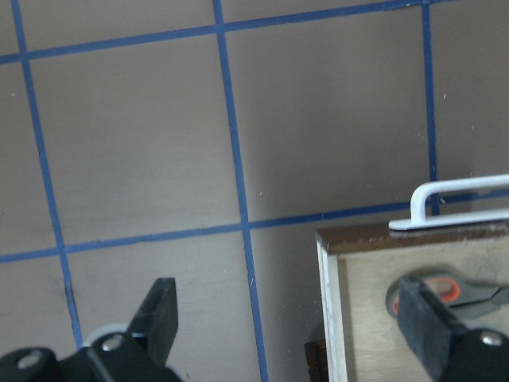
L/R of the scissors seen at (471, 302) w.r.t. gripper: right
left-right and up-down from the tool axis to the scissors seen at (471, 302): 185 mm right; 106 mm down
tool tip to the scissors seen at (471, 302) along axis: 180 mm
